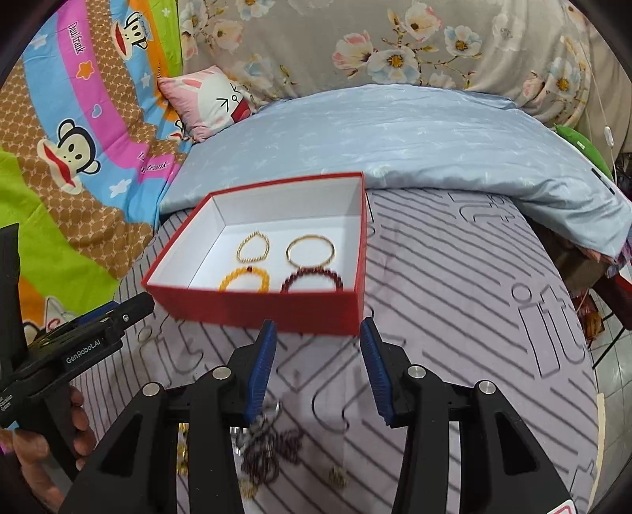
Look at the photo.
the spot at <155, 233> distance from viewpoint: 44.3 cm
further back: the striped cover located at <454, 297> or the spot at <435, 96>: the spot at <435, 96>
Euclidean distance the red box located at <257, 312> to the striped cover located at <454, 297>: 18.4 cm
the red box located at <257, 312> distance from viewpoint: 20.0 cm
